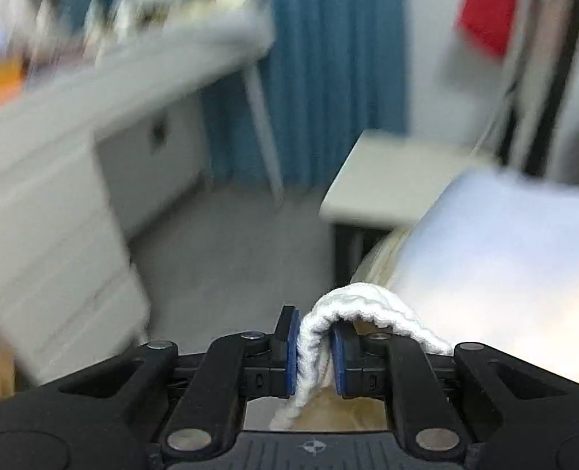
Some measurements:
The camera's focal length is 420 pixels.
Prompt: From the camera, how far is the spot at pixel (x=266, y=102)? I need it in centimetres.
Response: approximately 185.3 centimetres

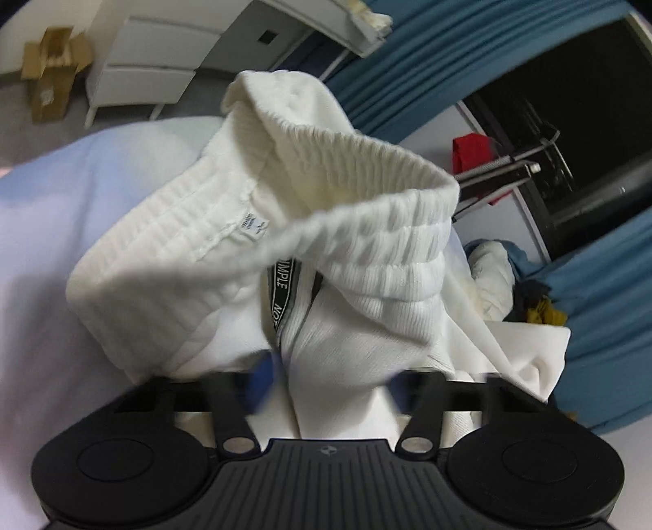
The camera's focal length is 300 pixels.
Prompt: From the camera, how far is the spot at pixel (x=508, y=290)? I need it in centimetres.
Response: approximately 118.6 centimetres

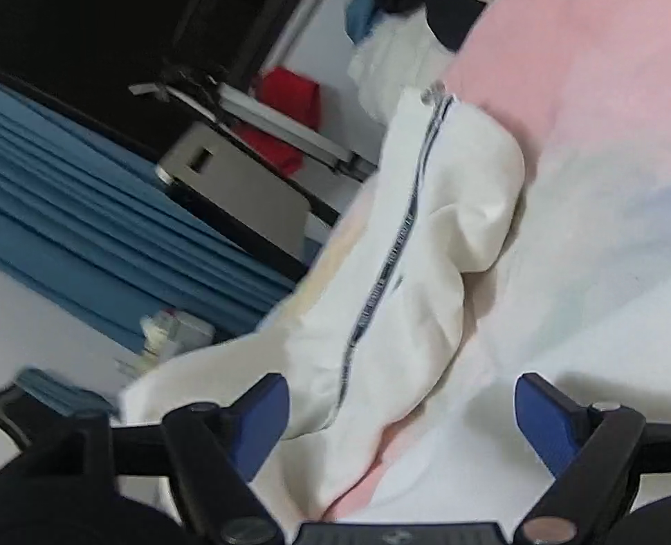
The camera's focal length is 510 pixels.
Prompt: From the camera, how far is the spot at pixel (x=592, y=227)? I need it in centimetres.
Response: approximately 23.2 centimetres

